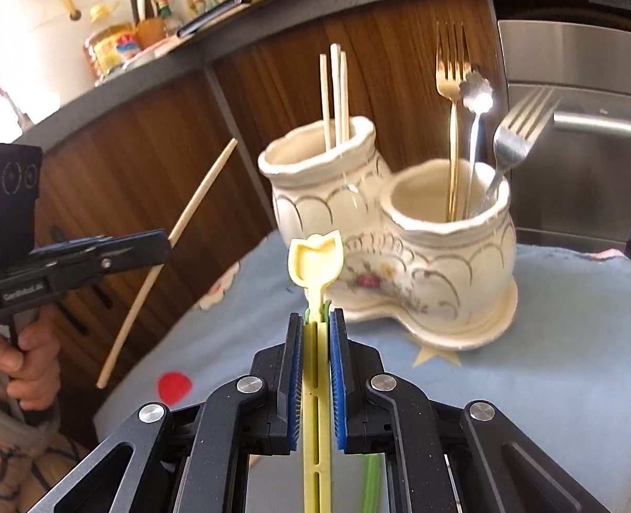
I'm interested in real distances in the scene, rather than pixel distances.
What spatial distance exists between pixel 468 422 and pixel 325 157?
6.03 inches

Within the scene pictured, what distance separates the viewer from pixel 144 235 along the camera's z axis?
0.166m

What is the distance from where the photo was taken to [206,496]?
0.148 feet

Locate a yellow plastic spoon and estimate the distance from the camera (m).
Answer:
[315,259], 0.140 m

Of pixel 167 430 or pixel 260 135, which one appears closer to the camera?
pixel 167 430

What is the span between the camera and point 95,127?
360mm

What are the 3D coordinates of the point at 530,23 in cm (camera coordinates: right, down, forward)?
(23.1, -24.6, 21.4)

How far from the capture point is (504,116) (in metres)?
0.309

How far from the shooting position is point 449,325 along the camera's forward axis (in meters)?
0.198

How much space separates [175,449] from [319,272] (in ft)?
0.301

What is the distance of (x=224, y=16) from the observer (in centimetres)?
31.5

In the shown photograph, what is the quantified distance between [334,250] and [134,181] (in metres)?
0.429

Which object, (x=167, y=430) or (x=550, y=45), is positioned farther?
(x=550, y=45)

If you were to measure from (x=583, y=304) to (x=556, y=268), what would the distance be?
0.150 feet

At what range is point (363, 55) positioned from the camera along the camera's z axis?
0.352m

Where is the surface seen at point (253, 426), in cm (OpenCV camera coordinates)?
(-1.5, 4.2, 7.1)

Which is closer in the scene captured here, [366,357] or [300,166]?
[366,357]

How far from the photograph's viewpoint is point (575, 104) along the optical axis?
0.242 m
